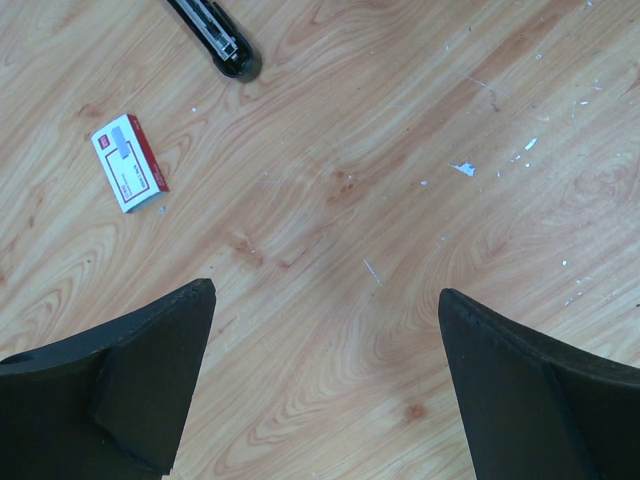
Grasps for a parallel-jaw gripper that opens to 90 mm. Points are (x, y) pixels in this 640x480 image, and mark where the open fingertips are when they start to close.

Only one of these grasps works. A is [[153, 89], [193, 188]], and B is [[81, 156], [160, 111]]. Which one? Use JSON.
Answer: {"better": "B", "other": "misses"}

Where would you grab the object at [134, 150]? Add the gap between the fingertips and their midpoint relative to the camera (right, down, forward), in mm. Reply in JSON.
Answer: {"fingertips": [[104, 181], [161, 146]], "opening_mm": 61, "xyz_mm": [-158, -64, 316]}

